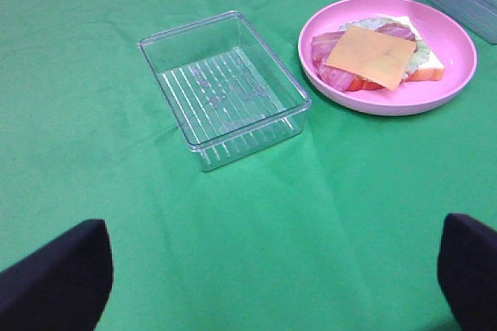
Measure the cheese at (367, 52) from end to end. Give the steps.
Real size ~ 8.6 cm
Opposite edges: (339, 41), (406, 67)
Apparent size = sqrt((406 - 339)**2 + (67 - 41)**2) = 72 px
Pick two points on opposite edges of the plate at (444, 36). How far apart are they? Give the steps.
Real size ~ 20.9 cm
Opposite edges: (299, 55), (476, 55)
Apparent size = 476 - 299 = 177 px
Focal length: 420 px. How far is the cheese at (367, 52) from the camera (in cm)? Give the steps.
Depth = focal length * real size / apparent size = 420 * 8.6 / 72 = 50.2 cm
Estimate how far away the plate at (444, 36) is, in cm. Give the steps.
Depth = focal length * real size / apparent size = 420 * 20.9 / 177 = 49.6 cm
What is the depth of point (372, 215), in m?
0.40
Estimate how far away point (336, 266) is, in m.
0.37
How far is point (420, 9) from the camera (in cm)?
56.7
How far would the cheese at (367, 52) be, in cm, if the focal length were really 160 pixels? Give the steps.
Depth = focal length * real size / apparent size = 160 * 8.6 / 72 = 19.1 cm
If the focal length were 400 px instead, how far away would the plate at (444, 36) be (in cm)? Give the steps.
Depth = focal length * real size / apparent size = 400 * 20.9 / 177 = 47.2 cm
